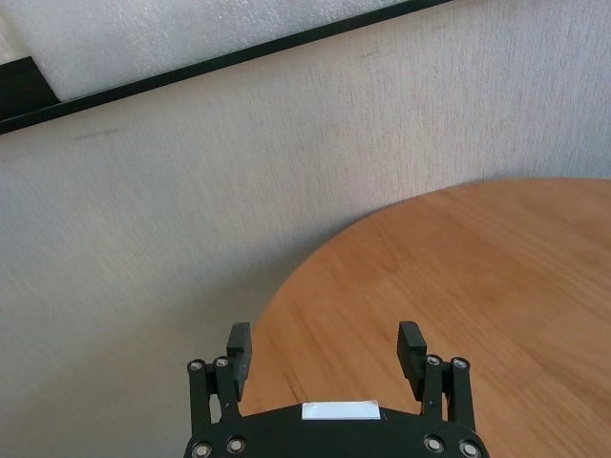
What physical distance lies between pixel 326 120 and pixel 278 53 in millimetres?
96

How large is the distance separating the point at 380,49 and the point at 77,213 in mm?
421

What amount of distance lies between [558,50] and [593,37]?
0.04m

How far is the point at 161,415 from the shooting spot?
77.0 cm

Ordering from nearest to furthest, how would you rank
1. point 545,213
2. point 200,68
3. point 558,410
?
point 558,410 → point 200,68 → point 545,213

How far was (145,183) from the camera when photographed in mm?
468

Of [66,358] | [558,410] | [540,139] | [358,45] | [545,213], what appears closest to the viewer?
[558,410]

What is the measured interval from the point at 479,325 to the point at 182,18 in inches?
15.93

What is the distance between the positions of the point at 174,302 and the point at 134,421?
1.177ft

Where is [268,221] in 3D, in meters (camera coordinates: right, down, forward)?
(-0.046, -0.016, 0.529)

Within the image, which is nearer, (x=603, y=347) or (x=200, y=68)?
(x=603, y=347)

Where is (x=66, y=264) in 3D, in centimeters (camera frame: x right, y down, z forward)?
(-33.1, 4.5, 52.3)

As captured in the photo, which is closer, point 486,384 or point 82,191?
point 486,384

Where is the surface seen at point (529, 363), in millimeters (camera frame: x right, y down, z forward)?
(193, 110, 314)

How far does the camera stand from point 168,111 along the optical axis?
42.0 cm

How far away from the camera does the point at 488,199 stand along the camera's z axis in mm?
490

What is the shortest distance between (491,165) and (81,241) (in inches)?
22.68

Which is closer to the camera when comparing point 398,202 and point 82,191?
point 82,191

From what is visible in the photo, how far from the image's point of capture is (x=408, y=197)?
53.5 centimetres

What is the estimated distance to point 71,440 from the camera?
2.556ft

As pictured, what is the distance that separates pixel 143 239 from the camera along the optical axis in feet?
1.70

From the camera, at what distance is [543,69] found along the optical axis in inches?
17.80

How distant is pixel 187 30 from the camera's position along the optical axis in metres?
0.36
